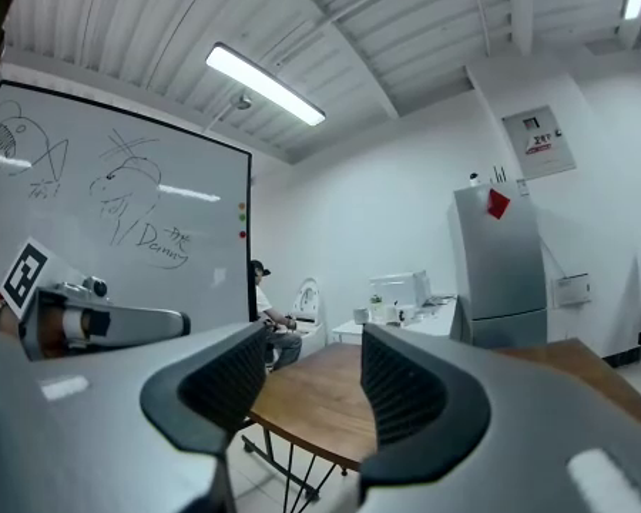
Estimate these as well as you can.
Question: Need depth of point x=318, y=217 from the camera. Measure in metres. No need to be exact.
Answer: Around 2.79m.

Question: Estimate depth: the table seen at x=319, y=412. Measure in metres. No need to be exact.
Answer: Around 0.49m.

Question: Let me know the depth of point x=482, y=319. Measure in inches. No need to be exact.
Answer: Around 46in.

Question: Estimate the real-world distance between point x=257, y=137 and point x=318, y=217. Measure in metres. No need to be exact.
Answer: Around 1.43m.

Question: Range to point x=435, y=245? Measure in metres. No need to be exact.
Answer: Around 1.89m.

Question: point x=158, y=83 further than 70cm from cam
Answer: Yes.

